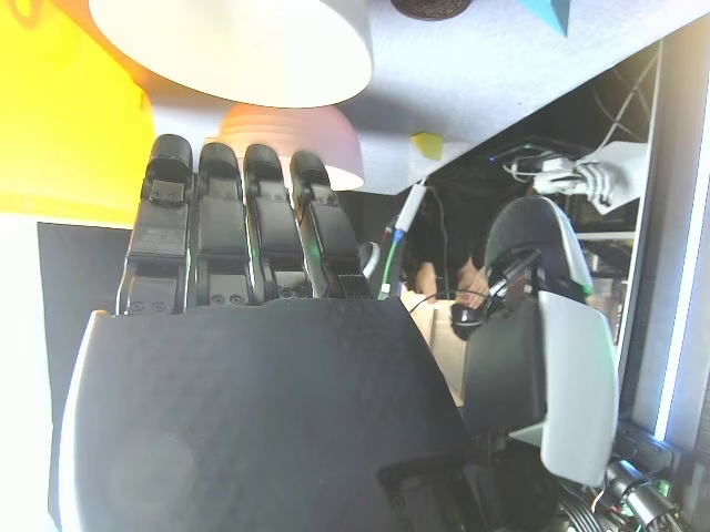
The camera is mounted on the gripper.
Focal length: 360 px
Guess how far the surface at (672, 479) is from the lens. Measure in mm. Estimated at 333 millimetres.
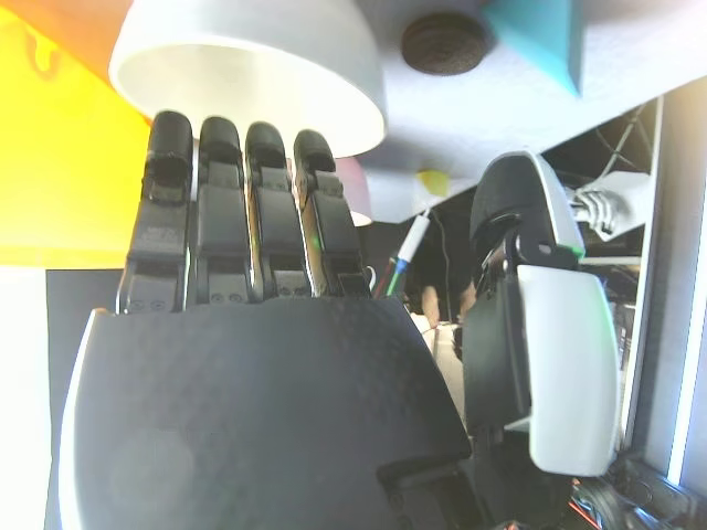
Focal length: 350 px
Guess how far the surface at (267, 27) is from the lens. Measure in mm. Estimated at 106 millimetres.
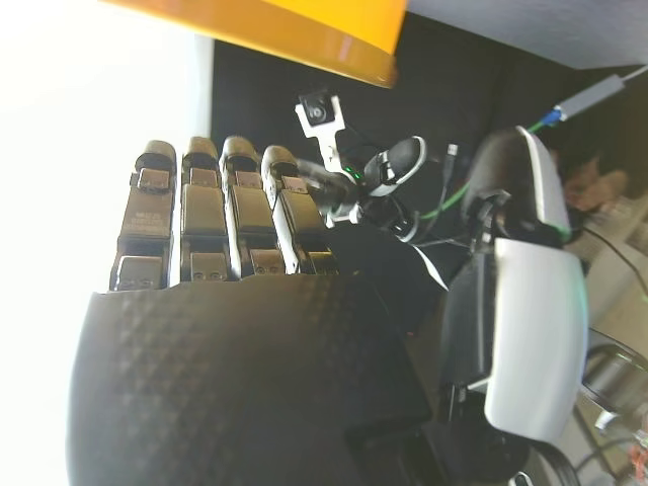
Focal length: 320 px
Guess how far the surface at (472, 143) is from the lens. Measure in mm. Estimated at 803 millimetres.
